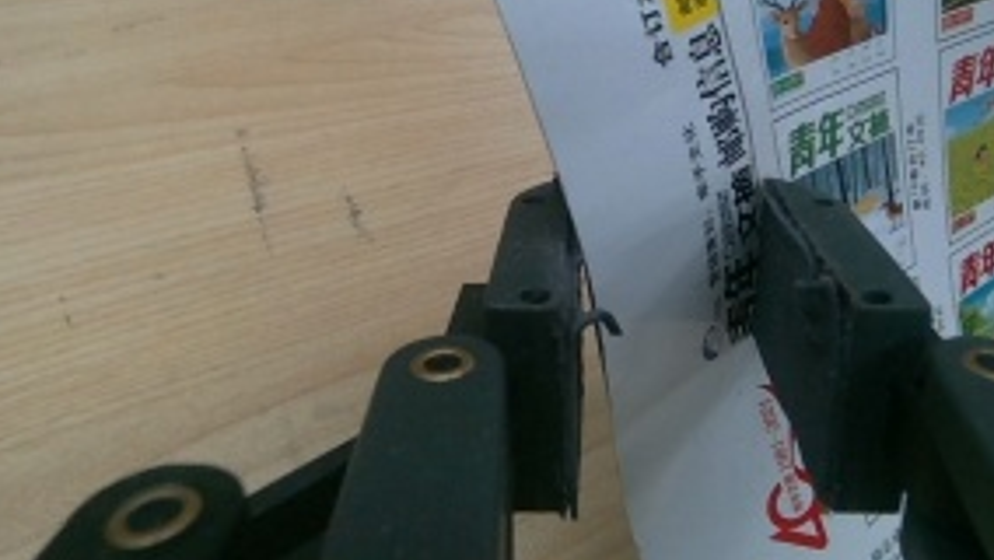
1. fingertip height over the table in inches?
2.6 in
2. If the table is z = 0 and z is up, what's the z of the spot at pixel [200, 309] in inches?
0.0 in
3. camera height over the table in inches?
6.1 in
